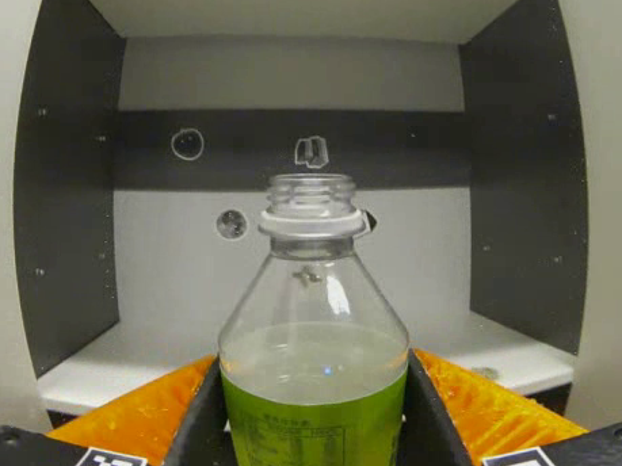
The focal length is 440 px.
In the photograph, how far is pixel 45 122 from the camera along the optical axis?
0.316 m

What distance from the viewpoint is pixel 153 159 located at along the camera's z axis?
0.513 m

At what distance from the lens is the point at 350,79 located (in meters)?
0.537

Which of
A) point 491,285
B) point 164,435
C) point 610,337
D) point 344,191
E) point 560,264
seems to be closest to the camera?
point 164,435

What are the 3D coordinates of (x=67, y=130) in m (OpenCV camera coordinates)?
(-0.239, -0.103, 0.369)

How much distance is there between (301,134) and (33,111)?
0.328 metres

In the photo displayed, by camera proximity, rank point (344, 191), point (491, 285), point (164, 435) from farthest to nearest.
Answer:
point (491, 285) → point (344, 191) → point (164, 435)

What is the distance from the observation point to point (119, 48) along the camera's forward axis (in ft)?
1.585

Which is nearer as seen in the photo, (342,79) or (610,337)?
(610,337)

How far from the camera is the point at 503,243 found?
49.1 centimetres

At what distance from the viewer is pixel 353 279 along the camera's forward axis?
126 millimetres

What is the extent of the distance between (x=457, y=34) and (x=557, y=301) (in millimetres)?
403

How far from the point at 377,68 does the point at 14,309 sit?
0.520m

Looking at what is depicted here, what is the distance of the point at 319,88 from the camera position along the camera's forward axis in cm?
53.3

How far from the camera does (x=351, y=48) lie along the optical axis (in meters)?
0.534

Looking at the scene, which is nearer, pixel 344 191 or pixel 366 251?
pixel 344 191

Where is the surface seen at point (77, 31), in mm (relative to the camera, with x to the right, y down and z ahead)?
(-239, -216, 350)

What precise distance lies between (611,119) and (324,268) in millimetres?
302

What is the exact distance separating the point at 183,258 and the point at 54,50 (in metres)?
0.314

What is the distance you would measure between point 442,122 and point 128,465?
0.575 meters

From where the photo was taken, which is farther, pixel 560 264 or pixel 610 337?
pixel 560 264

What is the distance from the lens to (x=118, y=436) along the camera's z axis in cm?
9.5

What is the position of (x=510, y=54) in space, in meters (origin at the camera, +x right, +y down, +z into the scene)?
(0.230, -0.225, 0.426)
